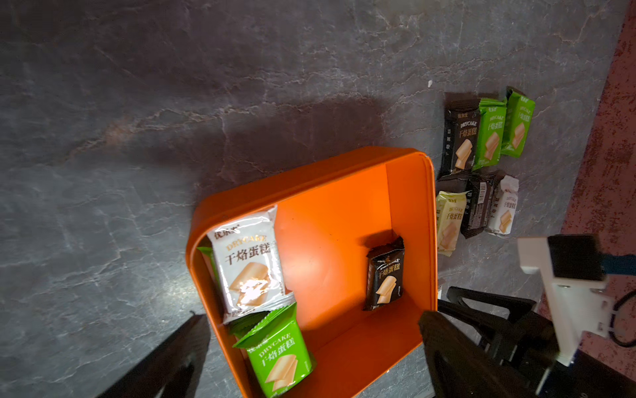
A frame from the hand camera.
### Would it be wrong to say the gripper is to the right of the black packet at (385, 275) in the wrist camera image?
Yes

### Suppose the picture is mirrored left-to-right. Is the black packet at (385, 275) then to the left or right of the green packet at (278, 355)?
Left

### Which of the green packet at (278, 355) or the black packet at (385, 275) survives longer if the picture is cropped downward from its top?
The green packet

### Sweeping a ruler's edge bottom-to-top across the picture, which object does it meet first, the green packet at (278, 355) or the black packet at (385, 275)?
The green packet

